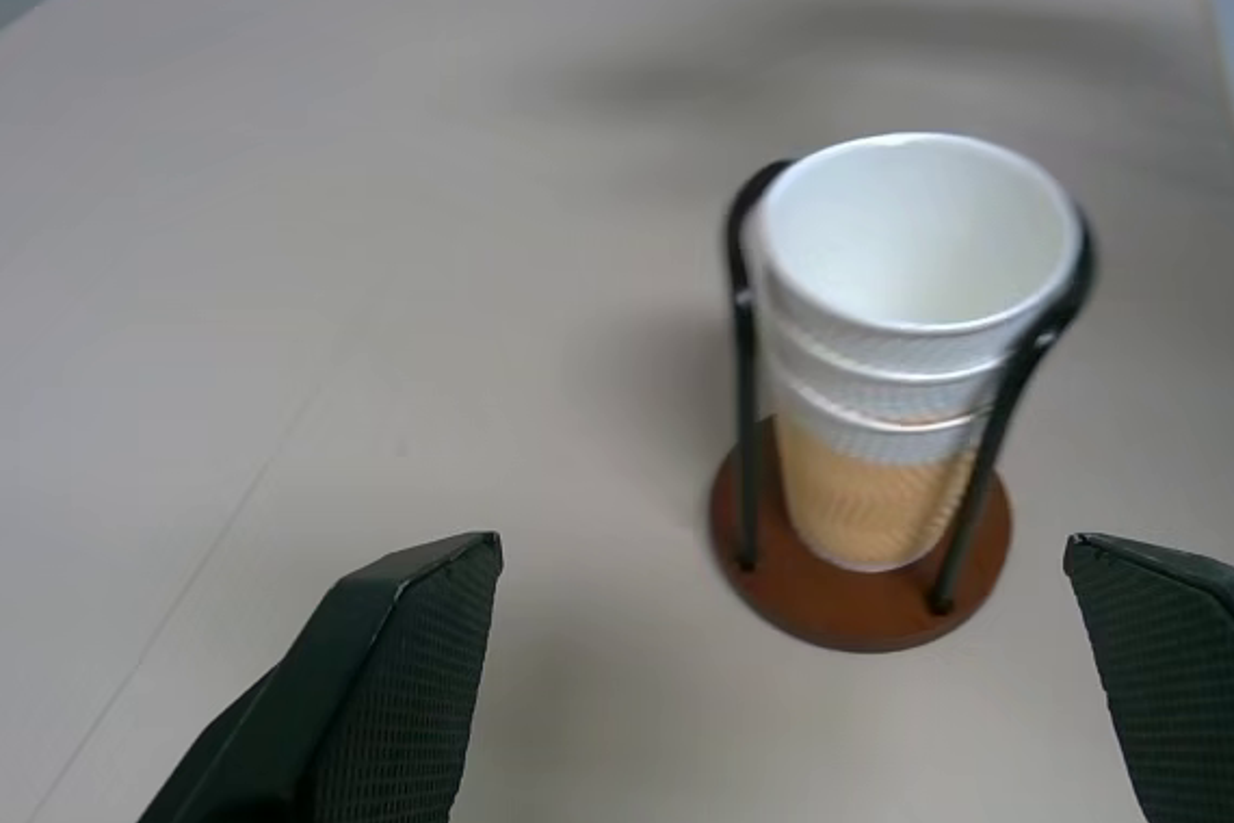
If the robot shifts sideways to the camera's left, does it go away from or toward the holder at 838,609?
Answer: Away from
Facing the lens head-on, would the paper cup be off to your left or right?
Answer: Left
If you stood opposite the camera facing the lens, which side is the paper cup on, left or right?
Answer: Left
